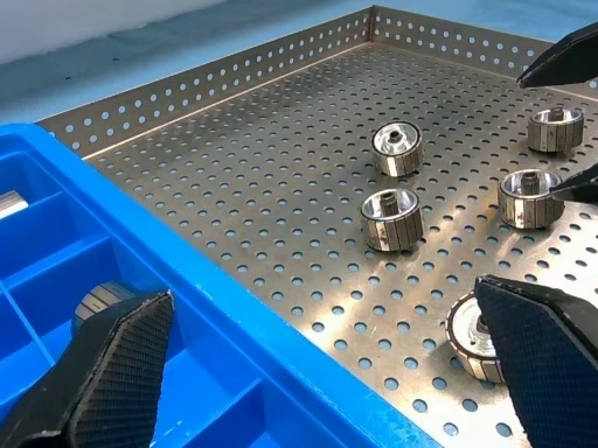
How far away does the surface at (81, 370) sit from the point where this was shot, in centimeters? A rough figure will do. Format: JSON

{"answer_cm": 7}

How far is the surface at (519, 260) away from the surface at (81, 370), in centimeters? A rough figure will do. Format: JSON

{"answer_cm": 25}

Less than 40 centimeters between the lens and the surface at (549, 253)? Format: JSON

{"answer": true}

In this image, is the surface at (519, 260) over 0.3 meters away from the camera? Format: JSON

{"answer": false}

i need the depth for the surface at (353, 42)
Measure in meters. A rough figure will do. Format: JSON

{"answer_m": 0.53}

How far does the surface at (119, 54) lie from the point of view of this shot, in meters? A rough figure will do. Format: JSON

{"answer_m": 0.53}

